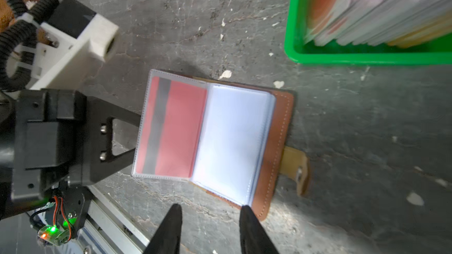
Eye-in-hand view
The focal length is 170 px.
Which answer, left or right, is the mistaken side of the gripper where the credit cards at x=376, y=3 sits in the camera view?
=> left
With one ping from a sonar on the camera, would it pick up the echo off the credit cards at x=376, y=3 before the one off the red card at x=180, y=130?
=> yes
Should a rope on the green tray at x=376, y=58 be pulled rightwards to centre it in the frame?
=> no
